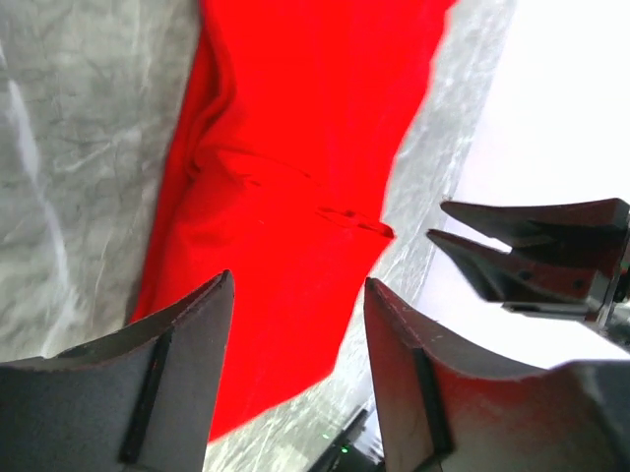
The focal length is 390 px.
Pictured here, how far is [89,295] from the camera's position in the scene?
174 mm

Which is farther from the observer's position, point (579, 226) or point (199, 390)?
point (579, 226)

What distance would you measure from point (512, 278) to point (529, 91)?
46.3cm

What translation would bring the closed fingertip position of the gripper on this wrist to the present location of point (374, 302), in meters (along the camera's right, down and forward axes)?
(0.026, 0.003, -0.023)

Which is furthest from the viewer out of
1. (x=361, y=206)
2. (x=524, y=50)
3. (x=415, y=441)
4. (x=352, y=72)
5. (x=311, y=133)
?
(x=524, y=50)

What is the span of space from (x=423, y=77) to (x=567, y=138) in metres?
0.380

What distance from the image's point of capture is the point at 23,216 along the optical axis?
0.459 feet

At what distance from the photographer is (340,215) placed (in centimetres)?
29.1

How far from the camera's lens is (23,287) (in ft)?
0.489

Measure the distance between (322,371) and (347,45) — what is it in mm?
288

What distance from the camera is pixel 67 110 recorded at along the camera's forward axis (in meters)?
0.138

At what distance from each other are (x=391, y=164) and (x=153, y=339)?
30.7 cm

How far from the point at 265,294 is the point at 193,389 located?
6.11 inches

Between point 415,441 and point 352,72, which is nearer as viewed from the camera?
point 415,441

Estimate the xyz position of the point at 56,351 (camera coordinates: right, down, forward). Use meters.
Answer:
(-0.115, 0.051, 0.171)

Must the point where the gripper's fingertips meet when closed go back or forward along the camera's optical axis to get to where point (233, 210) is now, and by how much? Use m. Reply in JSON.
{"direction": "forward", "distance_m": 0.039}

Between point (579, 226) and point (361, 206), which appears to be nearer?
point (579, 226)

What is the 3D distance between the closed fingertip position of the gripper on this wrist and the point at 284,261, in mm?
114

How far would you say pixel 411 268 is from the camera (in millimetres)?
631

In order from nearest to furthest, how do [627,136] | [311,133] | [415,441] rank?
[415,441] < [311,133] < [627,136]

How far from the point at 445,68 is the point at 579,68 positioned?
0.943 feet

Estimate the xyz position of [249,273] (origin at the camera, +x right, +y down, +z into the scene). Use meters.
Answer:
(-0.039, 0.021, 0.233)

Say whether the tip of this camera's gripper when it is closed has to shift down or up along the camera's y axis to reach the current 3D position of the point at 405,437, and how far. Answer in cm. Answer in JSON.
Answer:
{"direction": "down", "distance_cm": 2.6}

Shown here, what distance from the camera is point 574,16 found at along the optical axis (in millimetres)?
548

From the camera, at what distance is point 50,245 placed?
15.2 cm

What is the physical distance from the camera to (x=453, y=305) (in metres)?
0.762

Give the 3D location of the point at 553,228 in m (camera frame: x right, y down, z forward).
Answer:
(0.170, -0.007, 0.271)
